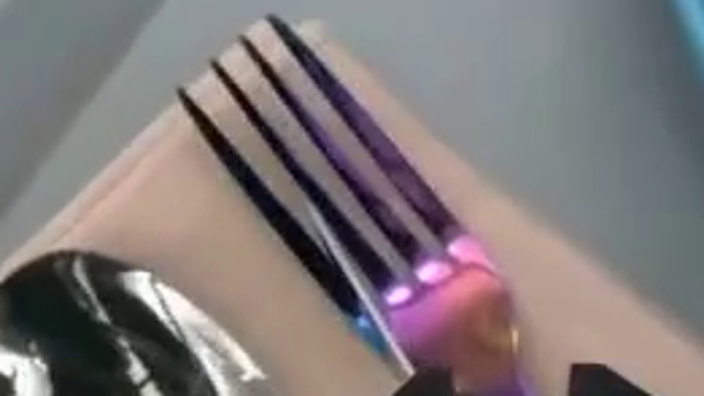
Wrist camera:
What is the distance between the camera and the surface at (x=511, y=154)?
16.2 cm.
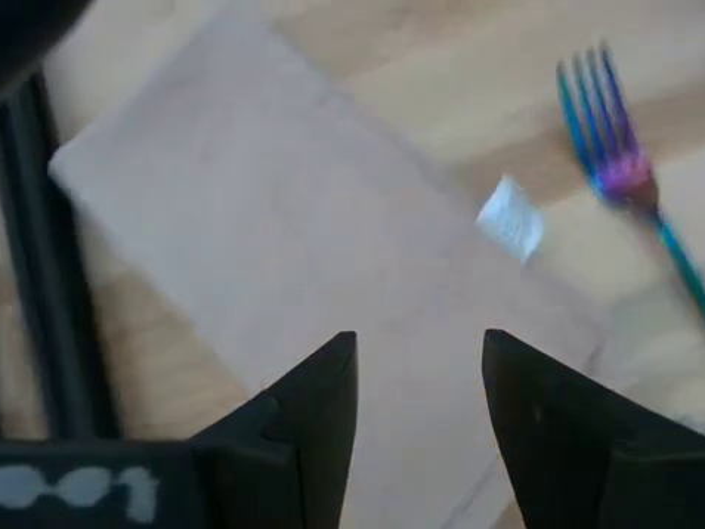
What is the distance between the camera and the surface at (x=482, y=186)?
20.0 cm.
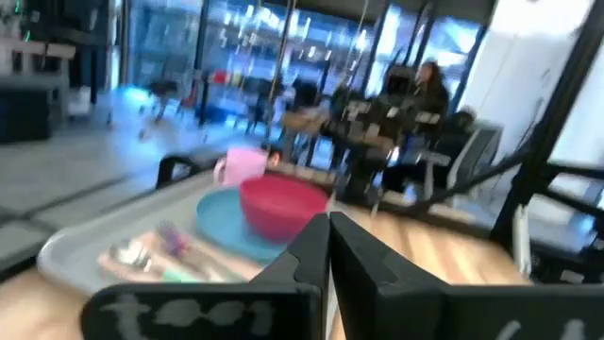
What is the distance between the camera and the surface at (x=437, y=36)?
351.4 cm.
